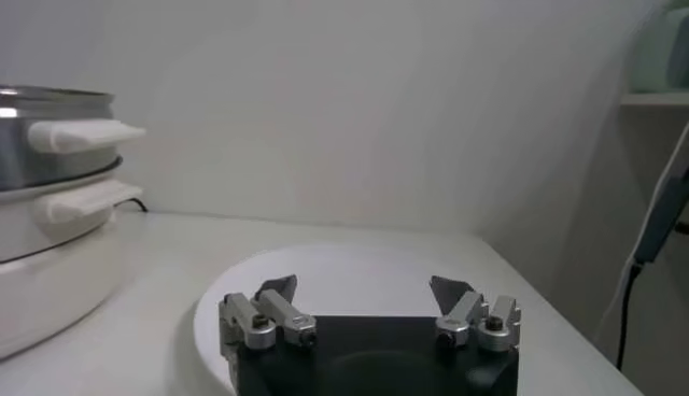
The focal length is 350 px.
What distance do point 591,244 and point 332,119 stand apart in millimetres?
571

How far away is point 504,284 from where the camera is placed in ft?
1.639

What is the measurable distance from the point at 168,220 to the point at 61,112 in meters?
0.354

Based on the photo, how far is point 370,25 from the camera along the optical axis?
58.4 centimetres

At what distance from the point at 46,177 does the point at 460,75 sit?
0.580m

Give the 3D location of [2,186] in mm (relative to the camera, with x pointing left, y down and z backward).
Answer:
(268, -10, -271)

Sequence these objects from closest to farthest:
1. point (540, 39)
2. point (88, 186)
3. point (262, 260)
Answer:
1. point (88, 186)
2. point (262, 260)
3. point (540, 39)

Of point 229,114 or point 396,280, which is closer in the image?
point 396,280

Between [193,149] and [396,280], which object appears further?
[193,149]

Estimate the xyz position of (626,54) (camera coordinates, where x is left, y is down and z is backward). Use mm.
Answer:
(-478, -250, -602)

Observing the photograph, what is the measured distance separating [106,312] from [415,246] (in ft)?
1.457

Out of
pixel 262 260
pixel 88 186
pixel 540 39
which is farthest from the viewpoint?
pixel 540 39

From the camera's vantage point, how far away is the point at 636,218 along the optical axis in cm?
68.9

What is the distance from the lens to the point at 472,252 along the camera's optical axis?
1.981 feet

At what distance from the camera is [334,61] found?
0.599m

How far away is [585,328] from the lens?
752 mm

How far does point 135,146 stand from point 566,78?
778mm

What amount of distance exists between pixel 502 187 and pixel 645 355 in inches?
18.62

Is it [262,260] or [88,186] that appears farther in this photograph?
[262,260]

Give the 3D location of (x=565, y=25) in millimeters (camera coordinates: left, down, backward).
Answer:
(-365, -293, -587)

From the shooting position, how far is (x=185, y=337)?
1.130 ft

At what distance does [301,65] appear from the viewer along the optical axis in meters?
0.601

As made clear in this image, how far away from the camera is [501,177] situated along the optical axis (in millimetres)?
658
